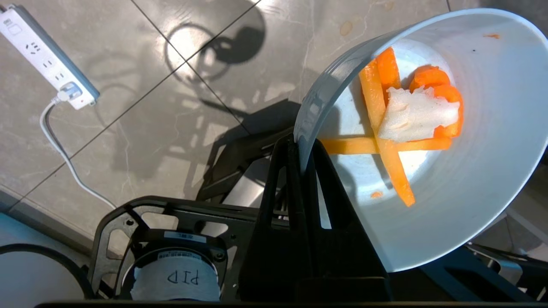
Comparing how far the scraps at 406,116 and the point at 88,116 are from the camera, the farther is the point at 88,116.
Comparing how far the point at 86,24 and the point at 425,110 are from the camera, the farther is the point at 86,24.
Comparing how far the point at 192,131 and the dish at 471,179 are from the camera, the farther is the point at 192,131.
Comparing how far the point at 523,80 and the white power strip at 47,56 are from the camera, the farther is the white power strip at 47,56.
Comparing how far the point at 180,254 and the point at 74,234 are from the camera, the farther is the point at 74,234.
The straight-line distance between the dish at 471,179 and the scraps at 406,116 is 2.0 inches.
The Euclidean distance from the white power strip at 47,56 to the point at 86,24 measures 4.1 inches.
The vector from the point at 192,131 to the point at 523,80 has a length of 28.2 inches.
